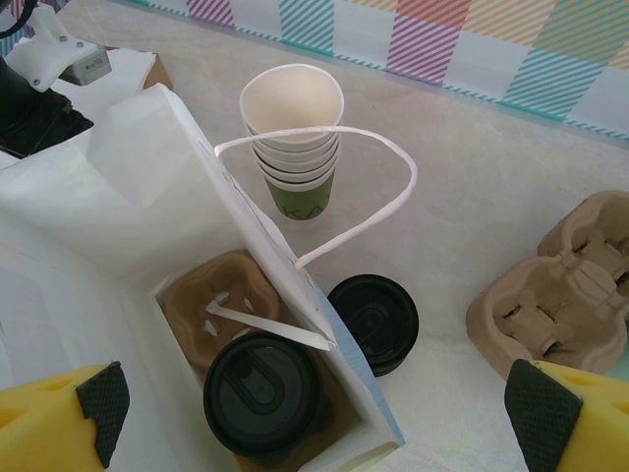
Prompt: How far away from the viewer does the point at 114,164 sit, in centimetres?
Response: 22.6

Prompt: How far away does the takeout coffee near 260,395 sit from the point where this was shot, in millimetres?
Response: 274

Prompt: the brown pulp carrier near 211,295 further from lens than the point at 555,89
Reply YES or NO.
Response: NO

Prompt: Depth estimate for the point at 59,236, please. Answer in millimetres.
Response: 248

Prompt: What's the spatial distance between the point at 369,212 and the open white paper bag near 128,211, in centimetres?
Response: 28.8

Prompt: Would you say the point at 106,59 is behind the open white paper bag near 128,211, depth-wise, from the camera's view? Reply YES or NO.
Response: YES

